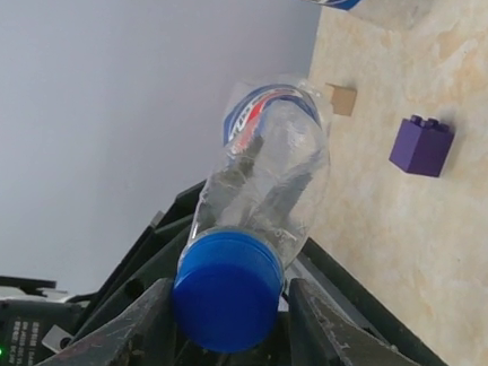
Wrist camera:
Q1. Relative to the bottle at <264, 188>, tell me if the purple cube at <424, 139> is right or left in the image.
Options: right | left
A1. right

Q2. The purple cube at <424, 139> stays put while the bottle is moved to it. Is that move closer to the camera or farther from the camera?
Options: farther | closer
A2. farther

